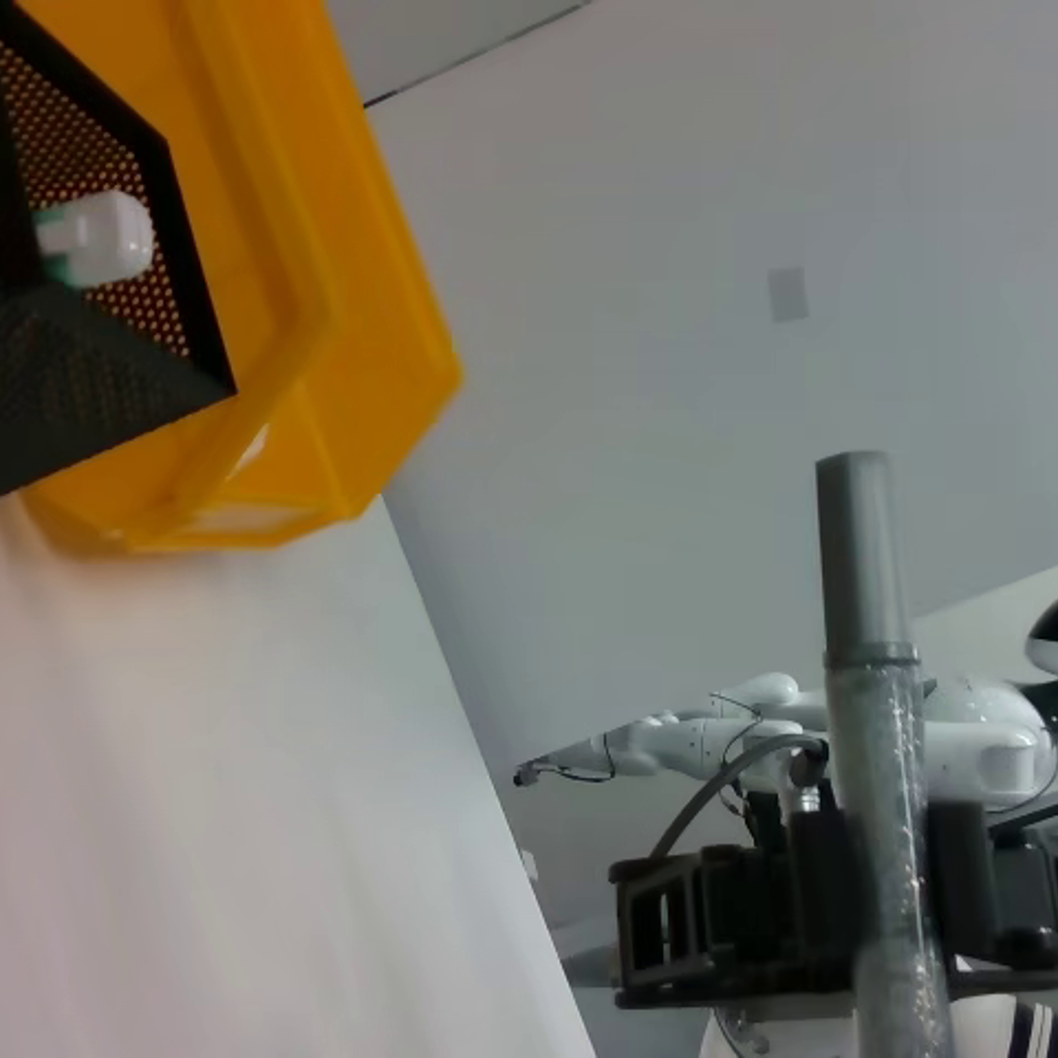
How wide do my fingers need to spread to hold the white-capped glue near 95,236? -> Just about 0.8 inches.
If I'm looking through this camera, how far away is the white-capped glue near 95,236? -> Its depth is about 9.7 inches.
